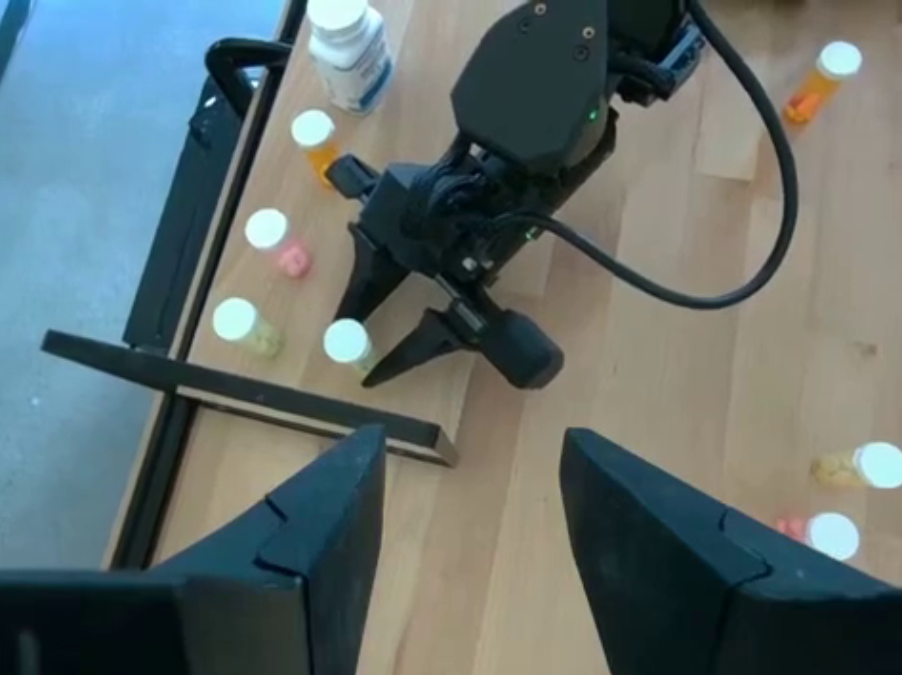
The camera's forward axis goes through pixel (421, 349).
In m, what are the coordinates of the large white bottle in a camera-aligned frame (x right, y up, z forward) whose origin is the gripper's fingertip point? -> (-0.057, 0.216, 0.297)
